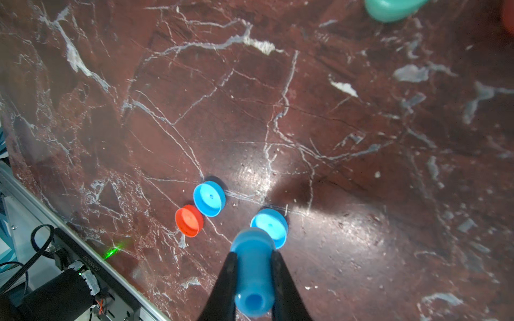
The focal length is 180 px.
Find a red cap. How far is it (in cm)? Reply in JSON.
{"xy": [188, 216], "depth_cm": 16.6}
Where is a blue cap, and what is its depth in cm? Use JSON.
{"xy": [209, 198], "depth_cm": 15.1}
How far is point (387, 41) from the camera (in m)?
0.084
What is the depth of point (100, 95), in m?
0.177
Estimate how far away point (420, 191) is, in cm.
9.3
